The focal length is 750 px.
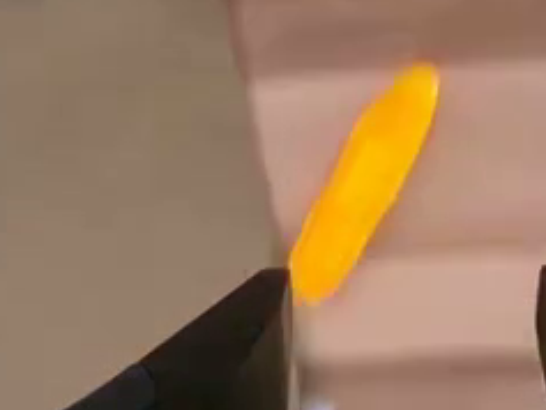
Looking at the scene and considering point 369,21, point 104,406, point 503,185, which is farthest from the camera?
point 503,185

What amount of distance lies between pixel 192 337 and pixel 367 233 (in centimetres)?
9.5

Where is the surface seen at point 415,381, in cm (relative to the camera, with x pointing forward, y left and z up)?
(21.9, -4.2, -5.1)

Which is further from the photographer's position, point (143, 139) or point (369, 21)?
point (143, 139)

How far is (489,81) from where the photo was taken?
15.7 cm

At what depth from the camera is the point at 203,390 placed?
7.1 centimetres

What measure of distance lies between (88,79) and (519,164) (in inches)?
3.89

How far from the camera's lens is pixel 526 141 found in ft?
0.54

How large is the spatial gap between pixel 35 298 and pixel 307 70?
10.3 cm

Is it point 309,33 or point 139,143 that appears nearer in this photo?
point 309,33

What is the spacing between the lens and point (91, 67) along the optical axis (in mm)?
165

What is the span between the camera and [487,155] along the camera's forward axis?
169mm

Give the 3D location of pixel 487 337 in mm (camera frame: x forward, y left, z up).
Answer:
(205, -60, -37)

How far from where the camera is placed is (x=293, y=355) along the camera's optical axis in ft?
0.71

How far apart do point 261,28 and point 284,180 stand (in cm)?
3.9

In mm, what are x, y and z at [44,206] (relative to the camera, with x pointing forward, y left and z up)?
(191, 55, 0)

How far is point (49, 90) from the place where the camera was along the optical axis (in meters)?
0.17

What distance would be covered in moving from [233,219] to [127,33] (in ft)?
0.17

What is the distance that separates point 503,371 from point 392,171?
0.09 m

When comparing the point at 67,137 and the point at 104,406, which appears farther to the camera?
the point at 67,137

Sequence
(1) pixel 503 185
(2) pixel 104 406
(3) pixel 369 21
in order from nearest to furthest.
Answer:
(2) pixel 104 406 < (3) pixel 369 21 < (1) pixel 503 185

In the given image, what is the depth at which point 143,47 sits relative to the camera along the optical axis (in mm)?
160

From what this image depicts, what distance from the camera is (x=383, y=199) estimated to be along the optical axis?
166mm
